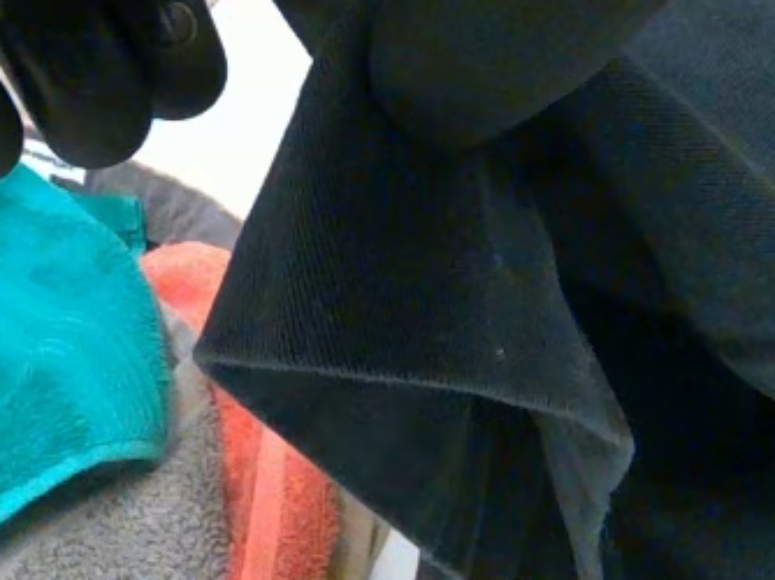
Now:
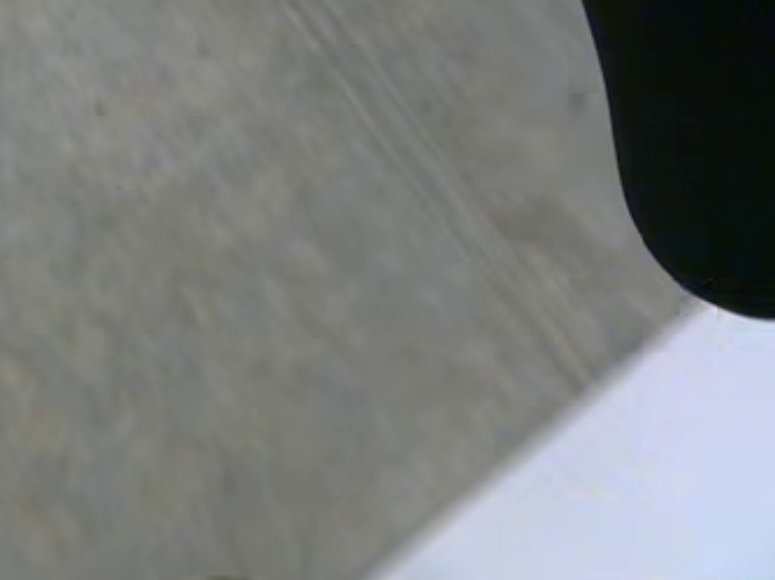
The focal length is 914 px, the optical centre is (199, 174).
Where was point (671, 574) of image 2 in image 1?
[272, 68]
